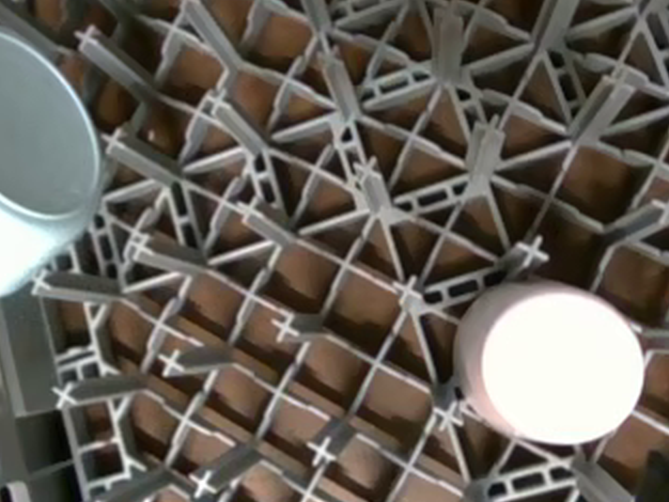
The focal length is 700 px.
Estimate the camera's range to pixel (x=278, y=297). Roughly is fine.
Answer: about 38 cm
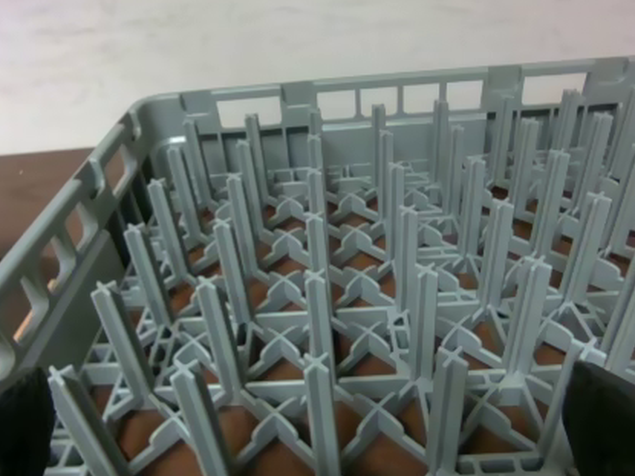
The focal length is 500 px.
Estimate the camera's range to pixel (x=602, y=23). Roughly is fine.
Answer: about 55 cm
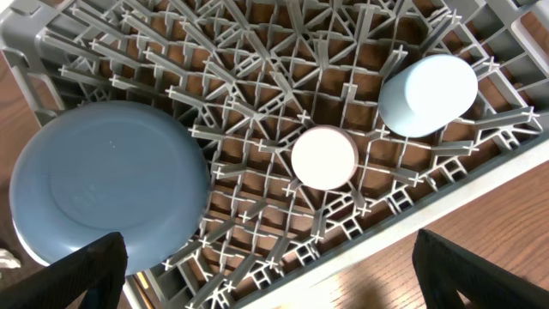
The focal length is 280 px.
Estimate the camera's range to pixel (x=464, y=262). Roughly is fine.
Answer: about 7 cm
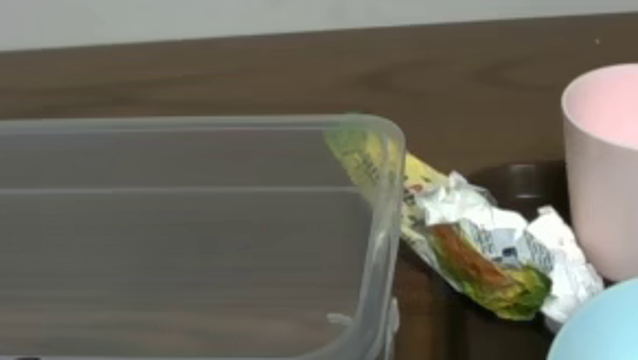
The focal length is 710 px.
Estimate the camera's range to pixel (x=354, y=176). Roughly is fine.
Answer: about 30 cm
